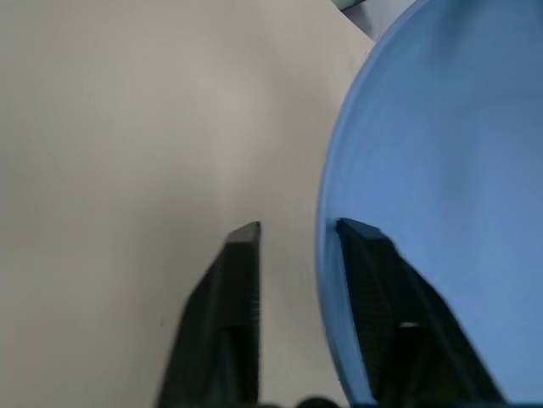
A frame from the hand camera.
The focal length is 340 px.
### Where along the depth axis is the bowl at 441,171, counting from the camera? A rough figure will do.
12 centimetres

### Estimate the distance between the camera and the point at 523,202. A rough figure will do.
13 centimetres

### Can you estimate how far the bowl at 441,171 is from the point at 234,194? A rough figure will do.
14 centimetres

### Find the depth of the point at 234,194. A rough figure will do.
23 centimetres

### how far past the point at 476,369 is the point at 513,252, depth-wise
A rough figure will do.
7 centimetres

